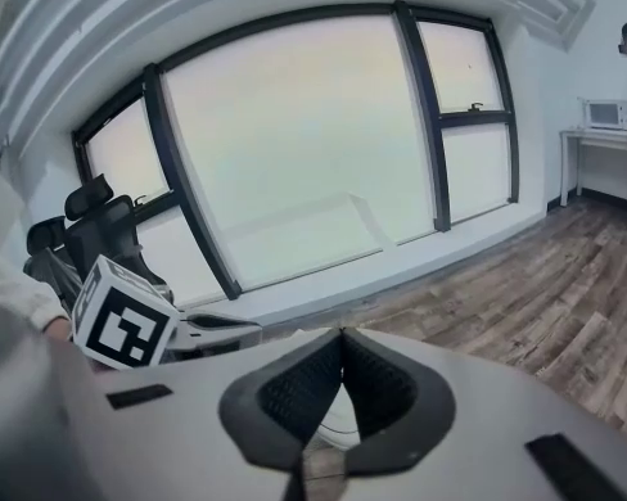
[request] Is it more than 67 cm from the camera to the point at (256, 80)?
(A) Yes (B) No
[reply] A
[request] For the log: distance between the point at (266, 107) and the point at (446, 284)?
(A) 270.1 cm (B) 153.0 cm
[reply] B
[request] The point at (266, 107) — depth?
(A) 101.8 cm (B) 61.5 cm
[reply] A
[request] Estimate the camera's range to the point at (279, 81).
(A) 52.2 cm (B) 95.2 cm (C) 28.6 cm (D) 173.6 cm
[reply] B
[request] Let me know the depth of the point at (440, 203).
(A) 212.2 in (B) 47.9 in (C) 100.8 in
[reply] B
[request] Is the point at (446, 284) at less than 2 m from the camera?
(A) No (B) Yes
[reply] B
